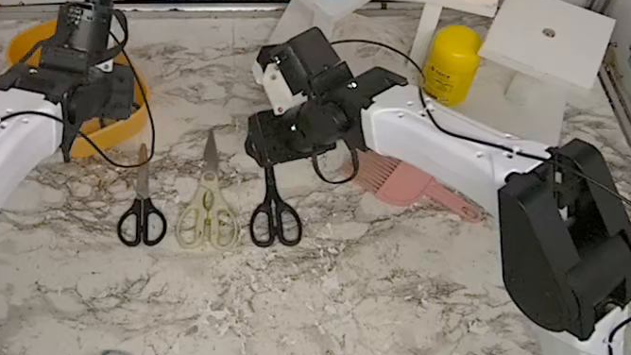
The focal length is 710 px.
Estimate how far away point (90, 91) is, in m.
0.70
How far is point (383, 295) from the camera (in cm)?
92.3
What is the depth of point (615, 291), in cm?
56.4
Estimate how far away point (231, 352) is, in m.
0.87
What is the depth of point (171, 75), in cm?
115.4
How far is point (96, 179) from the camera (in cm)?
103.1
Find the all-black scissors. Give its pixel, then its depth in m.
(271, 221), 0.983 m
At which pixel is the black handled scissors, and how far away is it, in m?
(144, 220), 0.983 m
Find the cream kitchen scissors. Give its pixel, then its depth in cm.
(209, 215), 98.3 cm
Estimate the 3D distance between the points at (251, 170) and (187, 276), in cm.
18.4
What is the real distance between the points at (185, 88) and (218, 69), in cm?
6.6
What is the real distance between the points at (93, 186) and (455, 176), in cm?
56.3
